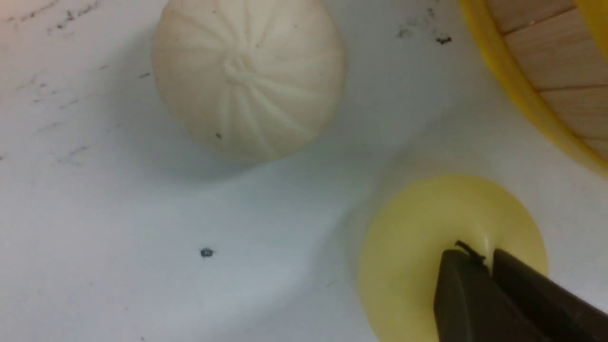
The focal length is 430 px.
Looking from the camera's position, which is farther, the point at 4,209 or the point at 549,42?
the point at 4,209

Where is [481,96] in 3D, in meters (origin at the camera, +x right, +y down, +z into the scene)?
(0.055, -0.025, 0.136)

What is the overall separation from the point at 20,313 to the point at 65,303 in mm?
17

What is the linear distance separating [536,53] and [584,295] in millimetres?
87

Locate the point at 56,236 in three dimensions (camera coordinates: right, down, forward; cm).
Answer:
(-8.3, 2.0, 14.4)

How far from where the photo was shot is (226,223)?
143mm

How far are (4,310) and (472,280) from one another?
15.2cm

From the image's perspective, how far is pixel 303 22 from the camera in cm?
10.2

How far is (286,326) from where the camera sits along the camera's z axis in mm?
149

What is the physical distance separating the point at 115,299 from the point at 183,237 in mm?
33

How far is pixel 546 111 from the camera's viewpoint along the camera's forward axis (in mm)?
127

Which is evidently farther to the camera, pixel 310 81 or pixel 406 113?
pixel 406 113

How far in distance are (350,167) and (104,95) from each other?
81 mm

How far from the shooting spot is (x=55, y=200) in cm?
14.2

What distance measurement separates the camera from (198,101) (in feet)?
0.335

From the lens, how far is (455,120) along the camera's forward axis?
137 millimetres

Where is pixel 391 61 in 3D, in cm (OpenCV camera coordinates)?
(2.6, -3.6, 13.4)

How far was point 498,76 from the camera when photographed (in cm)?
13.3

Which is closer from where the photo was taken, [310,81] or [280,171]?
[310,81]

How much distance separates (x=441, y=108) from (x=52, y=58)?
4.84 inches

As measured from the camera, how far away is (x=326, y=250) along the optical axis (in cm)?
14.4
